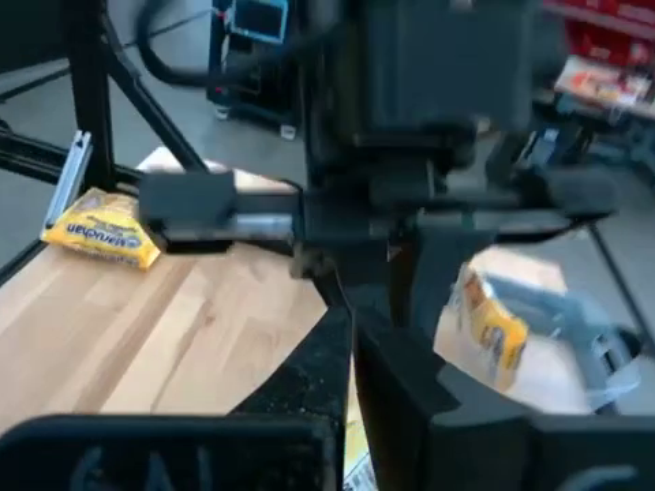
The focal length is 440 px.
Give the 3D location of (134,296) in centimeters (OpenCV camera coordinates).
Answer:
(-23.4, 6.2, 52.0)

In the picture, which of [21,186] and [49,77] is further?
[49,77]

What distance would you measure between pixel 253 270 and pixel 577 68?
9.582 ft

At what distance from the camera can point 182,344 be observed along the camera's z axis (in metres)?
0.485

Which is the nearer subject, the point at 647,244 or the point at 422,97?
the point at 422,97

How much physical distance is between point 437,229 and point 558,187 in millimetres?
53

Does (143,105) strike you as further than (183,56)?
No

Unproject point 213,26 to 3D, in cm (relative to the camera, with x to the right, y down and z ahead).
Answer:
(-65.0, -124.7, 246.8)

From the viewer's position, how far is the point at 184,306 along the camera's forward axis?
0.528m

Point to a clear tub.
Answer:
(549,328)

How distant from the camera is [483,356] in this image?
0.499 metres

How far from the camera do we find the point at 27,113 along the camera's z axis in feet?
7.460

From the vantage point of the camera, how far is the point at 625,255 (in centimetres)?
264.7

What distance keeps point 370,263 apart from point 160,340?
0.392 metres

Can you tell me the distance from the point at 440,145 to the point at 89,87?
1.752 feet

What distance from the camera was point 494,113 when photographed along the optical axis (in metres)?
0.126

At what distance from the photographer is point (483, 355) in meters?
0.498

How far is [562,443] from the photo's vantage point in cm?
3.5
